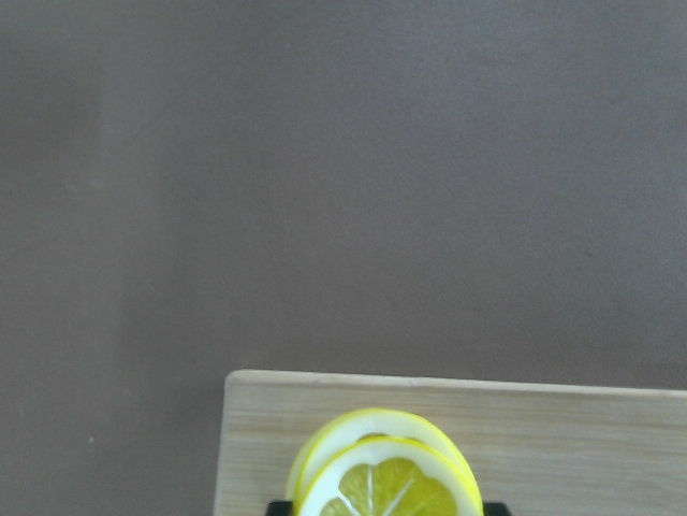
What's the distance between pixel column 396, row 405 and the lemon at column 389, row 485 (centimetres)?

That's roughly 3.9 centimetres.

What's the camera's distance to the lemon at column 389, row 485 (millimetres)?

About 132 millimetres from the camera.

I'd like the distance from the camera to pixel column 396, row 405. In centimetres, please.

16.9 centimetres, roughly.

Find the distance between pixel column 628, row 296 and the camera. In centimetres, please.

Maybe 18.5 centimetres.

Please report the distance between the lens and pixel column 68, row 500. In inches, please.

Pixel column 68, row 500 sits about 7.4 inches away.

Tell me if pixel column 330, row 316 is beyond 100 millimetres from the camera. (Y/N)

Y

